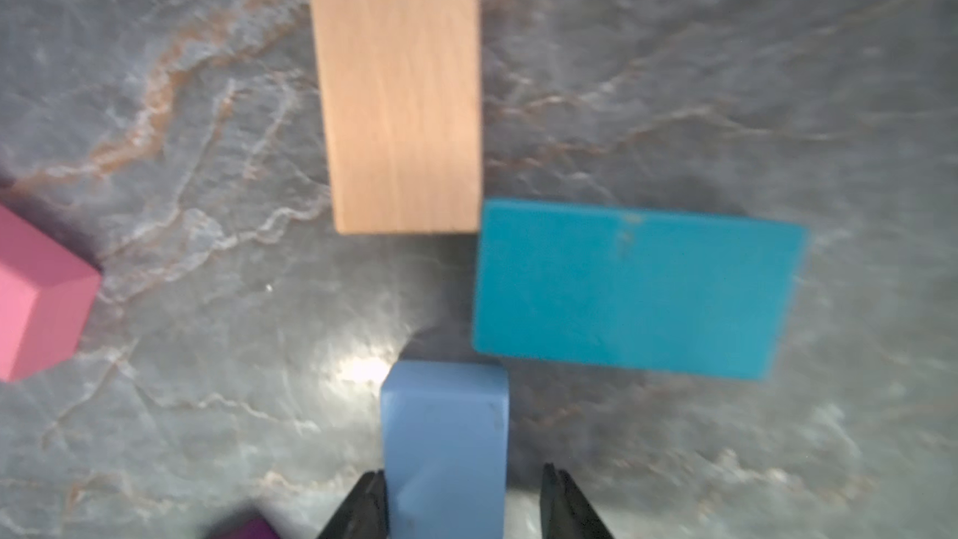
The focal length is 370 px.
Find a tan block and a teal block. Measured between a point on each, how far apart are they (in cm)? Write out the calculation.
Tan block: pixel (400, 96), depth ≈ 6.7 cm
Teal block: pixel (632, 290), depth ≈ 7.3 cm
Difference across the image ≈ 5.6 cm
Depth difference = 7.3 - 6.7 = 0.6 cm
Distance = √(difference across the image² + depth difference²) = √(5.6² + 0.6²) = 5.6 cm
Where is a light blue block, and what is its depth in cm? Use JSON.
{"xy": [444, 478], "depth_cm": 8.7}
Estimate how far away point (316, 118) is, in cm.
8.3
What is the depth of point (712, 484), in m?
0.098
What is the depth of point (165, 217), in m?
0.091
